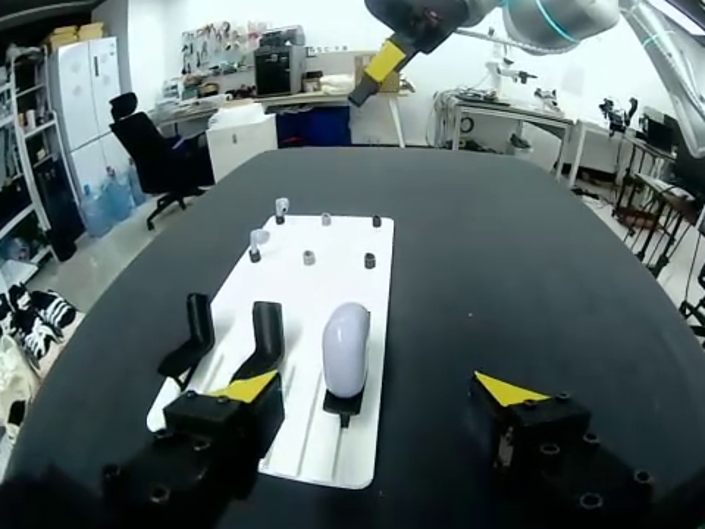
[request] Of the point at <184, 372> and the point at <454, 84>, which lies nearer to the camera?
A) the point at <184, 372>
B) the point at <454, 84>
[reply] A
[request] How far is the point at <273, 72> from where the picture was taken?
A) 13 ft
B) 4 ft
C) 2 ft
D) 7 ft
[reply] D
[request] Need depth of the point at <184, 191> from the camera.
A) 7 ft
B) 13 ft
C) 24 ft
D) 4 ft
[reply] A
